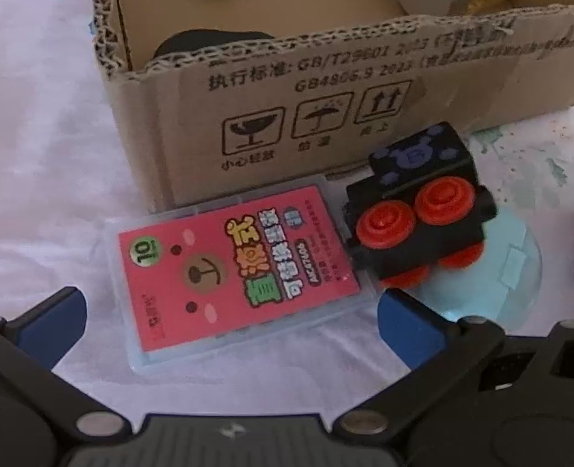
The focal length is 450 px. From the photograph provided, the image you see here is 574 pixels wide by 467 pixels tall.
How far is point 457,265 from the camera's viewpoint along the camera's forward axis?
0.482 ft

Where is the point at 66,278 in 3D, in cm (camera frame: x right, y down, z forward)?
(-8.0, 1.8, 15.0)

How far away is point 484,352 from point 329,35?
0.089 meters

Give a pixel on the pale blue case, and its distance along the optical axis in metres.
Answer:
(491,269), 0.152 metres

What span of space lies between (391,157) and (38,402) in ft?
0.457

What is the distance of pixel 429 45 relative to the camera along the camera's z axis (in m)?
0.129

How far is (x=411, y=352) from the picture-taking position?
4.67 inches

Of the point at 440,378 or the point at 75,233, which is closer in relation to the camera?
the point at 440,378

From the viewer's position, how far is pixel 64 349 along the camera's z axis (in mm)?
116

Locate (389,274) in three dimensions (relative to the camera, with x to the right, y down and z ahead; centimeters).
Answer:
(3.5, 1.4, 15.1)

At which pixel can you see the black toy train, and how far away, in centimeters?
(418,218), 13.8 centimeters

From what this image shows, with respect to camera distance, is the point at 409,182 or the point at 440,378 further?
the point at 409,182

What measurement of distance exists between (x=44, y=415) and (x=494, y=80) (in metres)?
0.184

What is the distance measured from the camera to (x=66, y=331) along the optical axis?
0.117 meters

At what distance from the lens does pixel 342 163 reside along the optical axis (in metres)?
0.178

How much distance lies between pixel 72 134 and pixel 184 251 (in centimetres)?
7.9

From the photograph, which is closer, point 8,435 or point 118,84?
point 8,435

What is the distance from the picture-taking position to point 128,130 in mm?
116

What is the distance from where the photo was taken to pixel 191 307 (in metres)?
0.146
